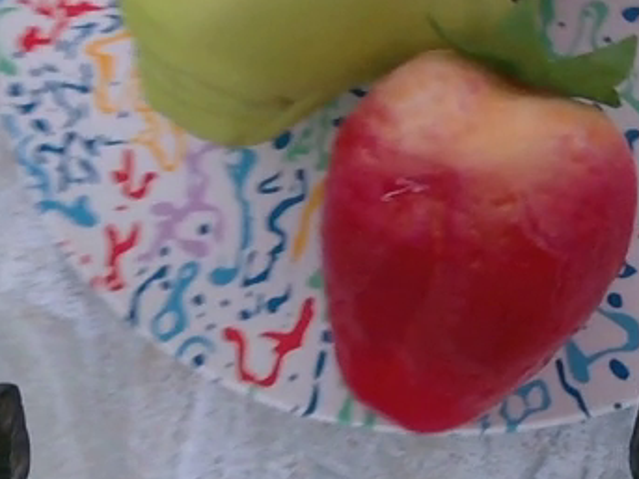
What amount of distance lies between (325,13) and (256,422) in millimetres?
103

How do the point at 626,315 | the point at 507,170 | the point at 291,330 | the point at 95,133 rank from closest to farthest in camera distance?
the point at 507,170, the point at 626,315, the point at 291,330, the point at 95,133

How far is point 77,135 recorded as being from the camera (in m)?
0.20

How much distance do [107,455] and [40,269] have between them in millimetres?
55

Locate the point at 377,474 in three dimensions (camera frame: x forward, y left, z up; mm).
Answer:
(176, -13, -54)

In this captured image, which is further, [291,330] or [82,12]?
[82,12]

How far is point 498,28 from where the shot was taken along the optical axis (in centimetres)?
12.9

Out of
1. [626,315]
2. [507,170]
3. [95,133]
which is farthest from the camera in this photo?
[95,133]

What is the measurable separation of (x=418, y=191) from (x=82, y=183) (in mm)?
110

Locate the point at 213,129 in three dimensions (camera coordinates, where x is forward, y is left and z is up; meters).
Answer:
(0.158, 0.023, 0.024)

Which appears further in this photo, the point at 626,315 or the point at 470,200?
the point at 626,315

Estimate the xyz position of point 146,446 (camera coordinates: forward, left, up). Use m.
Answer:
(0.194, 0.045, -0.053)

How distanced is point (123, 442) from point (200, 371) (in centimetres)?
3.6

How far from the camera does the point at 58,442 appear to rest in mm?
202

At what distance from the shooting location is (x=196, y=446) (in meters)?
0.19

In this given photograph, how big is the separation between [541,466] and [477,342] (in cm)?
5.2

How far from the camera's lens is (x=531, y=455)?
167 millimetres

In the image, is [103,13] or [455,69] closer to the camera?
[455,69]

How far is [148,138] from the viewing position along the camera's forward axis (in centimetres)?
19.9

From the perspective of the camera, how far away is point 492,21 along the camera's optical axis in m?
0.13

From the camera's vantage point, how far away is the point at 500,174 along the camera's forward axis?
12.1 cm

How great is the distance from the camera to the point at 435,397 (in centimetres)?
14.3
